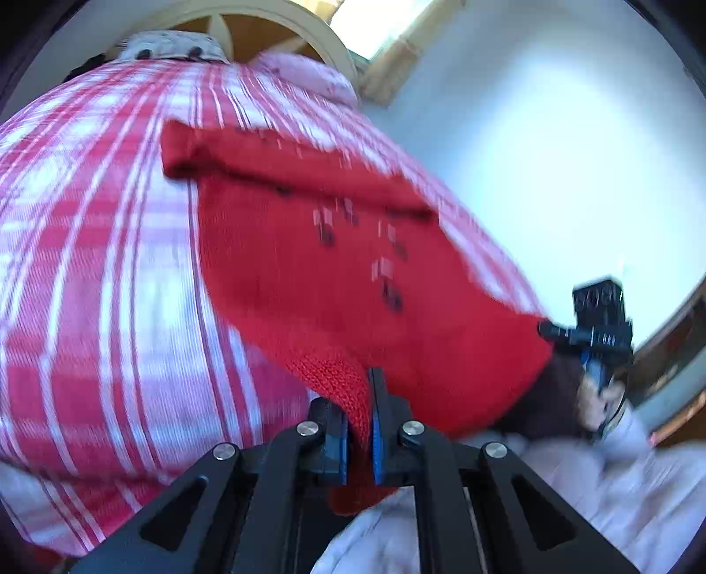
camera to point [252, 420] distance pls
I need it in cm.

13.9 centimetres

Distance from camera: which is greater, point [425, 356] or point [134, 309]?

point [425, 356]

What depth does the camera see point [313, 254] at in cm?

24.0 centimetres

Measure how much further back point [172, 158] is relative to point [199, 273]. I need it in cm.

3.5 centimetres

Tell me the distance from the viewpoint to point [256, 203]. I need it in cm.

24.0 centimetres

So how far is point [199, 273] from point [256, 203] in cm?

10.8 centimetres

